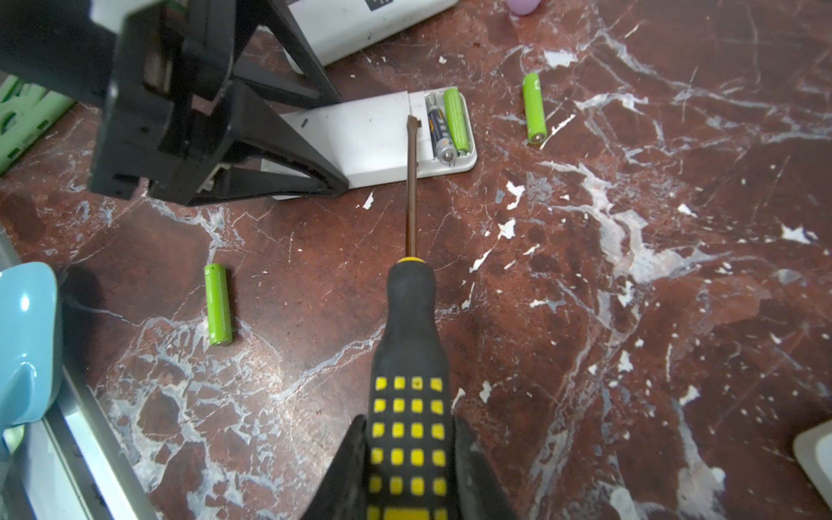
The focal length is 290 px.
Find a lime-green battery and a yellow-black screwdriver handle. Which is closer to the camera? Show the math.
Lime-green battery: pixel (221, 336), depth ~ 15.6 cm
Yellow-black screwdriver handle: pixel (408, 472), depth ~ 6.5 cm
Compare the depths: 6.5 < 15.6
Closer: yellow-black screwdriver handle
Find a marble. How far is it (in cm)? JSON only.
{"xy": [637, 329], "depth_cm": 14.5}
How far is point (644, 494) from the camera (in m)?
0.125
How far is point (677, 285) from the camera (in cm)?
14.9
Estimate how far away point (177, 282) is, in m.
0.178
